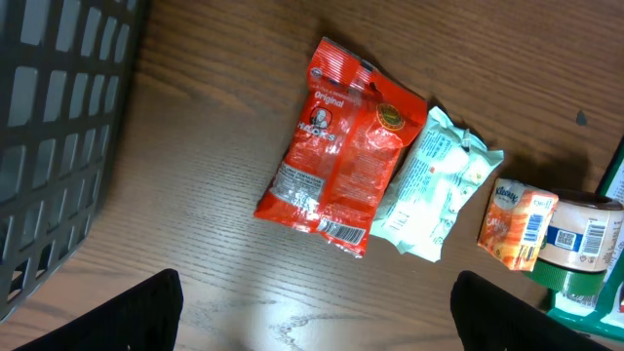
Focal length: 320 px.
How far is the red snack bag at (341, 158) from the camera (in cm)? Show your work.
True span ≈ 15.1 cm
Endpoints: (312, 232), (376, 70)
Span in the image = √((376 − 312)² + (232 − 70)²) = 174 px
Distance from the camera = focal length × true span / span in the image = 320 × 15.1 / 174 = 27.8 cm
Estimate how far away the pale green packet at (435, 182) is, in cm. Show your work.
True span ≈ 12.6 cm
Endpoints: (396, 245), (468, 131)
Span in the image = √((468 − 396)² + (245 − 131)²) = 135 px
Distance from the camera = focal length × true span / span in the image = 320 × 12.6 / 135 = 29.9 cm
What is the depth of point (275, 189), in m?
0.276
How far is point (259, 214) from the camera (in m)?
0.288
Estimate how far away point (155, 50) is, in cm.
26.8
